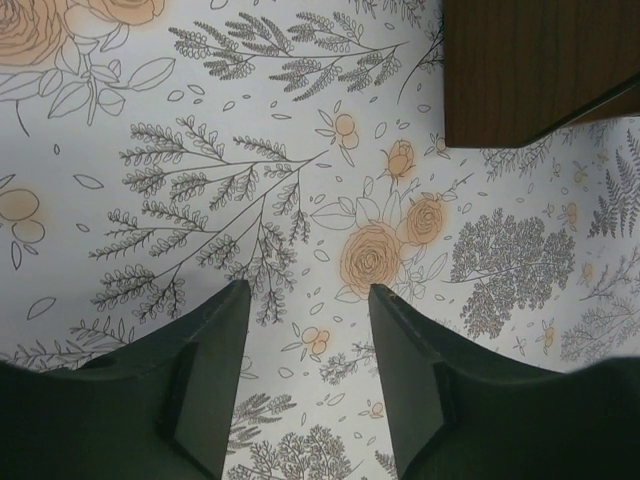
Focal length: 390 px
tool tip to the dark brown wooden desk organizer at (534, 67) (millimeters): 134
